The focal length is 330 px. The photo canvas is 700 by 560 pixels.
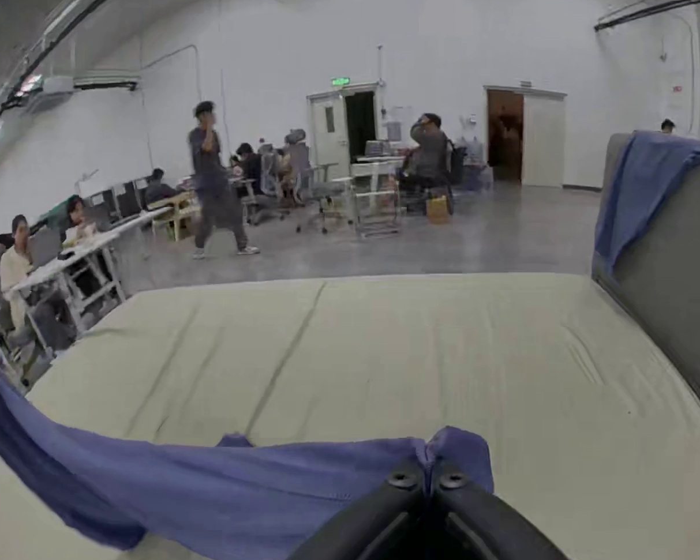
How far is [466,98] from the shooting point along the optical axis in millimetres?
5592

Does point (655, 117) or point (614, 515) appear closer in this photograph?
point (614, 515)

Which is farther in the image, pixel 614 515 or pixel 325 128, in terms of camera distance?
pixel 325 128

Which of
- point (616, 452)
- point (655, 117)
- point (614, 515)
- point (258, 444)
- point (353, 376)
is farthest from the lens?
point (655, 117)

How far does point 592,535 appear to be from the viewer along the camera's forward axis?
247mm

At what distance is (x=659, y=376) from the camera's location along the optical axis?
45.0cm

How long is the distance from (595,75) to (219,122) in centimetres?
802.1

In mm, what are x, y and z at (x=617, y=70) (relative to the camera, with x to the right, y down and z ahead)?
(5067, -4731, 4368)

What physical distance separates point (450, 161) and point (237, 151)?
299.8 cm

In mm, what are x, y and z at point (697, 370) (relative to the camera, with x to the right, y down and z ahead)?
(677, 156, 371)

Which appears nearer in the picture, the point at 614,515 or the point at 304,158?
the point at 614,515

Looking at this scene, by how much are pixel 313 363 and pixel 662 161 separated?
3.045 ft

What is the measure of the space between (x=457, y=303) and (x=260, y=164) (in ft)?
14.090

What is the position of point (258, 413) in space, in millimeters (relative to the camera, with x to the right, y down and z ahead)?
(-186, 250, 593)

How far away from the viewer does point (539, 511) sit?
30.9 cm

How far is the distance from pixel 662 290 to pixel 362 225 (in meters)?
3.437

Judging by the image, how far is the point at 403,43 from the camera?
5403 mm

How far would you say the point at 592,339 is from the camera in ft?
2.022

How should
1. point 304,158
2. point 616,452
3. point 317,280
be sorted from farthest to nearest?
1. point 304,158
2. point 317,280
3. point 616,452

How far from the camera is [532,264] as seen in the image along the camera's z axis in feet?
7.766

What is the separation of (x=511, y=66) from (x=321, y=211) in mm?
4863

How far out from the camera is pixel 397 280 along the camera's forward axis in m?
1.072

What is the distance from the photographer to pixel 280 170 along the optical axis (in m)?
4.657
